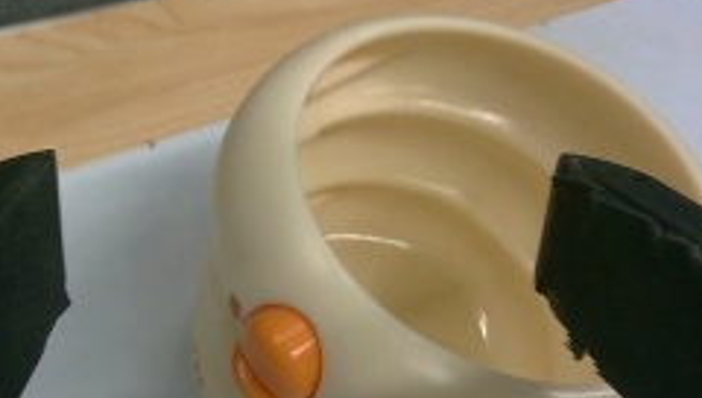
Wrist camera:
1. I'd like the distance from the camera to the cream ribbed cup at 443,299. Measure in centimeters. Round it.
19
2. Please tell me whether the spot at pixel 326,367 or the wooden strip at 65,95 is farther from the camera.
wooden strip at 65,95
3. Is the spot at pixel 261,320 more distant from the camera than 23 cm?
no
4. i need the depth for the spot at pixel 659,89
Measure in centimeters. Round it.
31
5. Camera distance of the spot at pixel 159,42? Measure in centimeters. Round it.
28
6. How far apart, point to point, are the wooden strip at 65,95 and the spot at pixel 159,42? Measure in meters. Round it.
0.05
